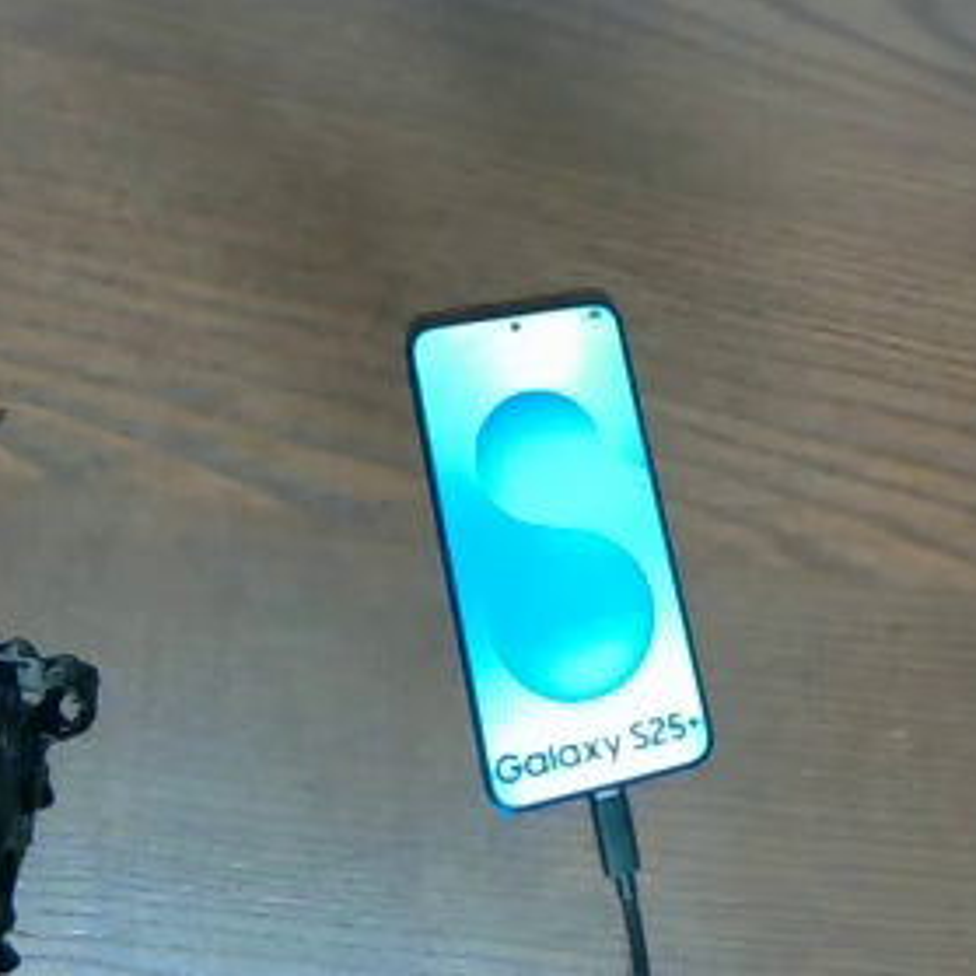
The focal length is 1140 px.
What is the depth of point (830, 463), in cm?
41.7
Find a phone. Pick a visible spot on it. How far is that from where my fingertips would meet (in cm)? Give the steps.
Where the fingertips would meet: at (574, 749), depth ≈ 9.5 cm
Phone: at (589, 708), depth ≈ 36.4 cm
Ahead = object depth - fingertip depth = 36.4 - 9.5 = 26.9 cm
Right of the fingertips ≈ 0.2 cm
Down from the fingertips ≈ 8.2 cm
Distance = sqrt(ahead^2 + right^2 + down^2) = sqrt(26.9^2 + 0.2^2 + 8.2^2) = 28.1 cm
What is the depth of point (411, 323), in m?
0.391
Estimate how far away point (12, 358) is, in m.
0.357
